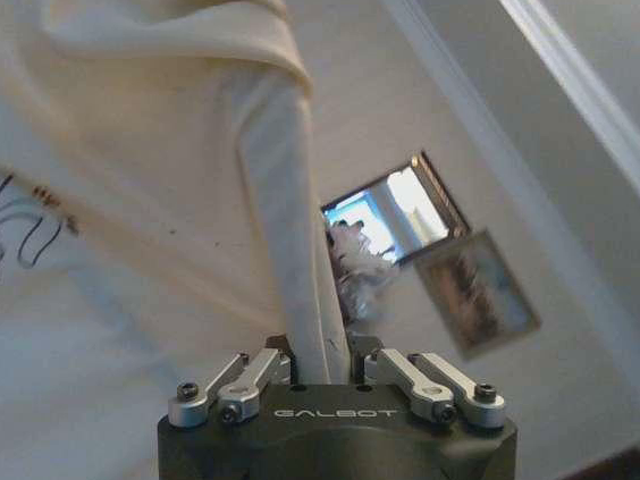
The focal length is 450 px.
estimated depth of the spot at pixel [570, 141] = 2.8 m
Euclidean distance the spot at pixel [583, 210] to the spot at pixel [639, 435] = 1.6 m
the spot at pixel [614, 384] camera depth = 3.2 m
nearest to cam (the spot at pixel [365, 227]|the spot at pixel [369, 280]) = The spot at pixel [369, 280]
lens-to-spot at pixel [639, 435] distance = 3.1 m
